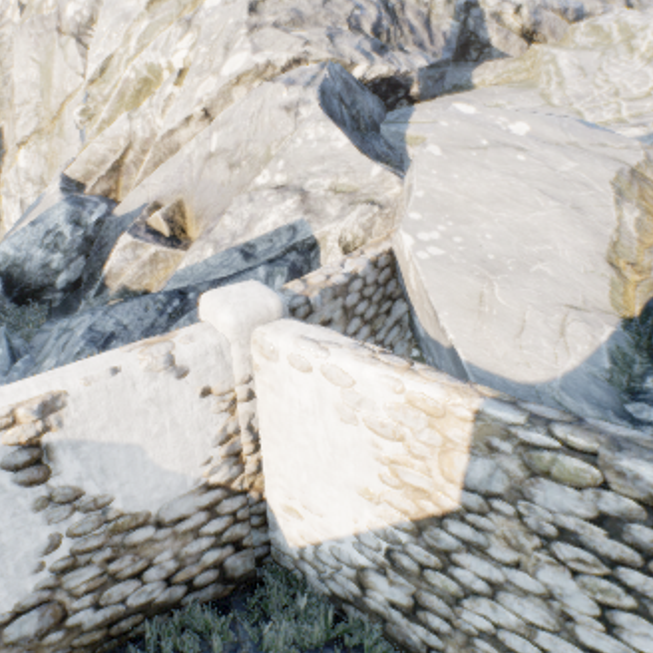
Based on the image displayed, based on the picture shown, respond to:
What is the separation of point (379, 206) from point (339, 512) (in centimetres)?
475

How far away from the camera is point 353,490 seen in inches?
235

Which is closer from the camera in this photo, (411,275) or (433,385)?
(433,385)

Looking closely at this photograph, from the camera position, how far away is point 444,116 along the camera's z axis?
8961mm

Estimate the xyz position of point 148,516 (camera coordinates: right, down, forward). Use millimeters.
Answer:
(-1731, 1804, 6155)

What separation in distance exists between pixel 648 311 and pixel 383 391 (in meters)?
2.76

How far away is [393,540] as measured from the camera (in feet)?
19.4

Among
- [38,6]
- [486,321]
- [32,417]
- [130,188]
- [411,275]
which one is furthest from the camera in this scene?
[38,6]

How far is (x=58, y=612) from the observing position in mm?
6021

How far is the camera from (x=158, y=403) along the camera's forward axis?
226 inches

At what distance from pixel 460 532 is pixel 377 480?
2.57 ft

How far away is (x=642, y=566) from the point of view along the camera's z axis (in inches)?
180

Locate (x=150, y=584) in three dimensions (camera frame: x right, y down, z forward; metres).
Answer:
(-1.78, 2.55, 6.47)

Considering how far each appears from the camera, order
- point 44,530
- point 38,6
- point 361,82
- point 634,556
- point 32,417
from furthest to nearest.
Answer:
1. point 38,6
2. point 361,82
3. point 44,530
4. point 32,417
5. point 634,556

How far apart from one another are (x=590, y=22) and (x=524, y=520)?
16859 millimetres

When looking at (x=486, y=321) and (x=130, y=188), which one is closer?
(x=486, y=321)

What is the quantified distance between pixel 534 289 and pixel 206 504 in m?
3.94

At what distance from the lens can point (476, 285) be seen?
6.78 meters

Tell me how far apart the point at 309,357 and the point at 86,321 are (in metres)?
4.95

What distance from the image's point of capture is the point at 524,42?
19.6m

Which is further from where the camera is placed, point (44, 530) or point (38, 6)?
point (38, 6)

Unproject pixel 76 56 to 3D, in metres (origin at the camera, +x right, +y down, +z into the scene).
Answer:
(-9.77, -10.54, 23.21)

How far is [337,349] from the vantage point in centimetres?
557
